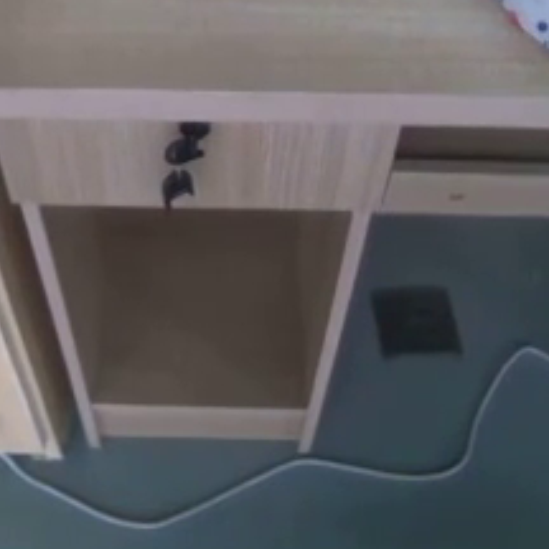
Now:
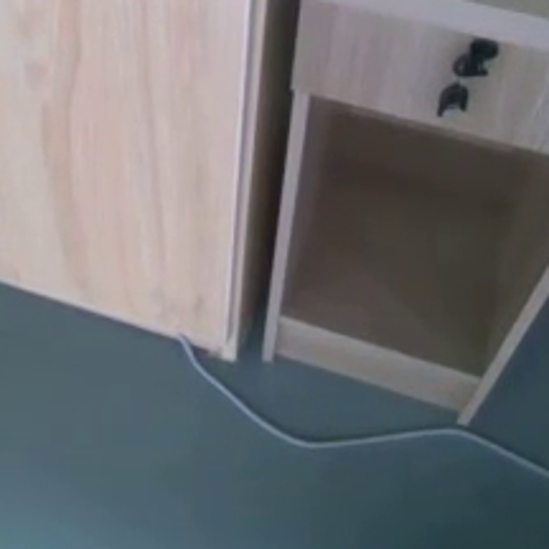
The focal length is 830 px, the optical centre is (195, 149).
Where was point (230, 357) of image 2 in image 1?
[54, 455]
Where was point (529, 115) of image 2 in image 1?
[263, 181]
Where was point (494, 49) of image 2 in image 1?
[205, 128]
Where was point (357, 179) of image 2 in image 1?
[143, 230]
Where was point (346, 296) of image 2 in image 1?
[156, 360]
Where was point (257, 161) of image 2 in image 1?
[6, 275]
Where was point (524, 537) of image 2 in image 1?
out of view
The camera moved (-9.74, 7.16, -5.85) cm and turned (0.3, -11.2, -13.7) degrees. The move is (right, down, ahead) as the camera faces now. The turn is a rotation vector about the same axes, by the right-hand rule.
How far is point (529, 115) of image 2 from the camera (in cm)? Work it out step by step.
Same point in image 1: (263, 181)
Lens distortion: small
With the camera's turn undone = (263, 181) rotated by (-0.3, 11.2, 13.7) degrees = (419, 222)
Shift in x = 419 - 529 = -110 px
Pixels from centre = 419 - 195 = 224 px
Depth = (focal length * move right - pixels from centre * move ahead) / shift = (830 * (-9.74) - 224 * (-5.85)) / (-110) = (-8084.2 - (-1310.4)) / (-110) = -6773.8 / (-110) = 61.6 cm
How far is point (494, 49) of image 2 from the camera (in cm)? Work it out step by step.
Same point in image 1: (205, 128)
Lens distortion: small
With the camera's turn undone = (205, 128) rotated by (-0.3, 11.2, 13.7) degrees = (373, 155)
Shift in x = 373 - 494 = -121 px
Pixels from centre = 373 - 195 = 178 px
Depth = (focal length * move right - pixels from centre * move ahead) / shift = (830 * (-9.74) - 178 * (-5.85)) / (-121) = (-8084.2 - (-1041.3)) / (-121) = -7042.9 / (-121) = 58.2 cm
